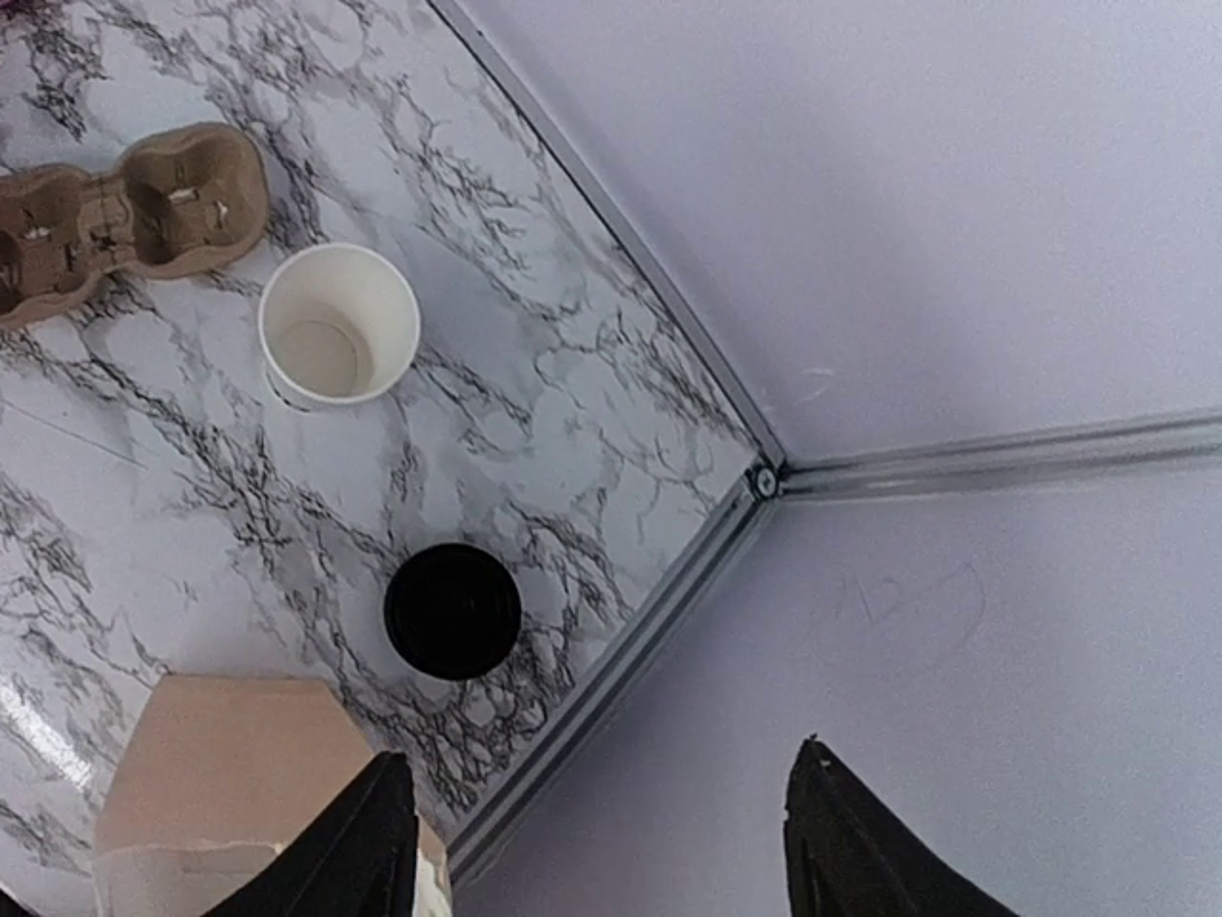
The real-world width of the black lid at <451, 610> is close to 90 mm.
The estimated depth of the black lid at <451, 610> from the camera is 418 mm.
